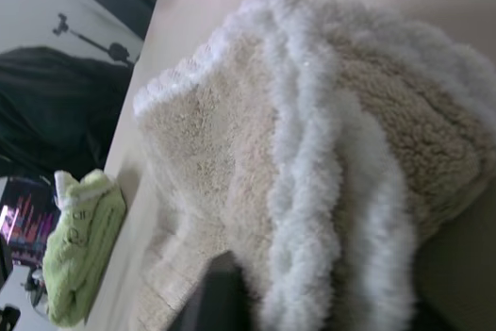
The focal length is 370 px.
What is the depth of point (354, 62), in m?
0.068
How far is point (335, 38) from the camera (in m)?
0.070
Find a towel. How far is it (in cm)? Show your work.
Location: (82, 239)
Edges: (72, 326), (93, 172)
Size in the image = √((93 - 72)² + (326 - 172)²) = 155 px
True size ≈ 16.5 cm
Distance from the camera = focal length × true size / size in the image = 370 × 16.5 / 155 = 39.4 cm
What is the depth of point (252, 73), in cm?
7.8
